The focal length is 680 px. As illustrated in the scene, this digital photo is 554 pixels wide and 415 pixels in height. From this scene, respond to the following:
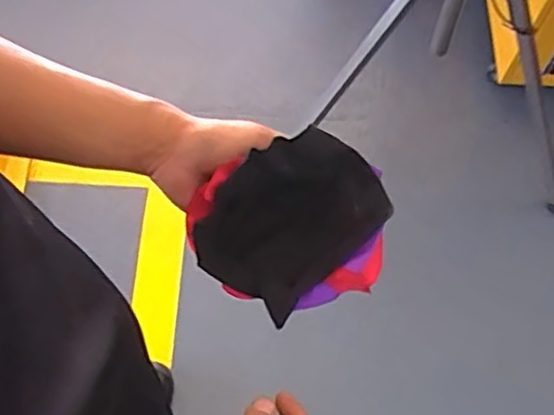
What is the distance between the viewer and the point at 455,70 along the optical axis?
1682 mm

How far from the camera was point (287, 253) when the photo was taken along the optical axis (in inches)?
22.53

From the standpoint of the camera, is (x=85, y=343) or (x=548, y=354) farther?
(x=548, y=354)

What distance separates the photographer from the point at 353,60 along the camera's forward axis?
1.469 metres

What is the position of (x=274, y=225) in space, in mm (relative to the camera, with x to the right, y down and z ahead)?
(-2, 15, 575)

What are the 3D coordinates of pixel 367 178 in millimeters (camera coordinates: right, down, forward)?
(73, -23, 547)

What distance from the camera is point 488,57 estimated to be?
173.6 centimetres

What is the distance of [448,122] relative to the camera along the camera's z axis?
1693mm

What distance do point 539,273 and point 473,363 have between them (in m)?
0.286

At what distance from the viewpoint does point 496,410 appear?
5.506 feet

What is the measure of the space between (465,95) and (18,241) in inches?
58.20

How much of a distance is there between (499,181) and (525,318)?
0.355 m

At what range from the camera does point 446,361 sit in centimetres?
176.5

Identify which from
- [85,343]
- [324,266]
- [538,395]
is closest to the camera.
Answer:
[85,343]

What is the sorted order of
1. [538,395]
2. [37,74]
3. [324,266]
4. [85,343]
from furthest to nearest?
1. [538,395]
2. [324,266]
3. [37,74]
4. [85,343]

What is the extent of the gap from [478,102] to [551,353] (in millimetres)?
645

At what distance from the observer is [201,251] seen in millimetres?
580

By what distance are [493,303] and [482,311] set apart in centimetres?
3.4

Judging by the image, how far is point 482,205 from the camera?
1.790 meters

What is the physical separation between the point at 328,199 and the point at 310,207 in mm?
16

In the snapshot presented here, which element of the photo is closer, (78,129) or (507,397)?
(78,129)

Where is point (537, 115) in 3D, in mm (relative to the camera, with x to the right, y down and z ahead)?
(633, -223, 1653)

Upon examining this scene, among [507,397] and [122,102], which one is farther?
[507,397]
